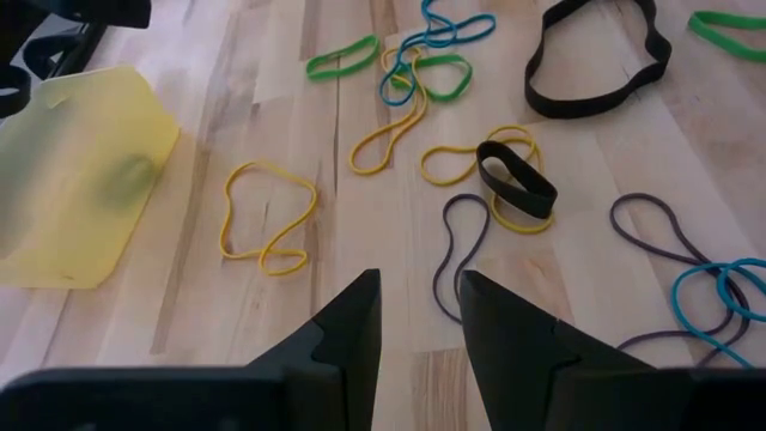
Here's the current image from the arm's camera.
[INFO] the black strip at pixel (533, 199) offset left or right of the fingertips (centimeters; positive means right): 7
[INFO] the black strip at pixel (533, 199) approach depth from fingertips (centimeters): 11
